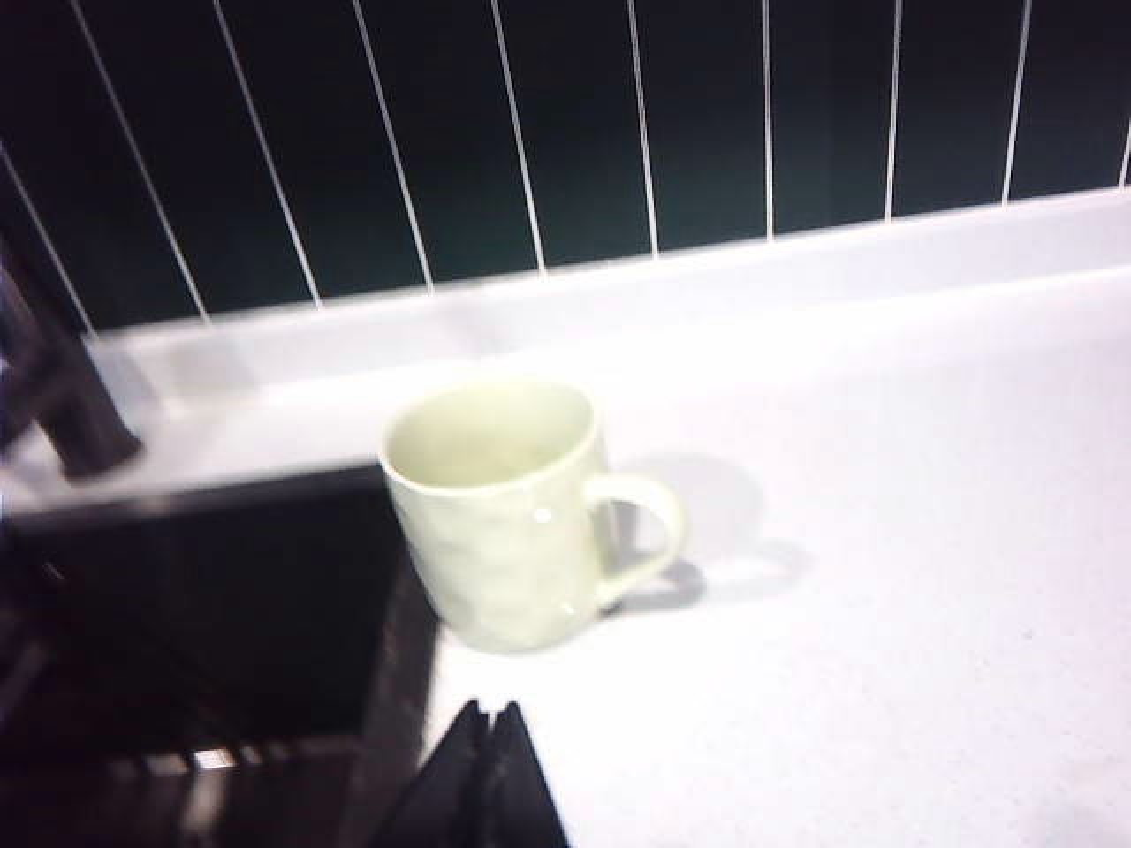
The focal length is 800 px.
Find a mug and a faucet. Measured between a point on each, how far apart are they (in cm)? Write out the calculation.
Mug: pixel (504, 490), depth ~ 28.2 cm
Faucet: pixel (53, 387), depth ~ 46.3 cm
Offset across the image ~ 27.8 cm
Depth offset = 46.3 - 28.2 = 18.1 cm
Straight-line distance = sqrt(offset across the image**2 + depth offset**2) = sqrt(27.8**2 + 18.1**2) = 33.2 cm
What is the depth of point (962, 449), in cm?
40.9
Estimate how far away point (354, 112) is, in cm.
48.5
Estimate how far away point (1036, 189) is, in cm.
53.0
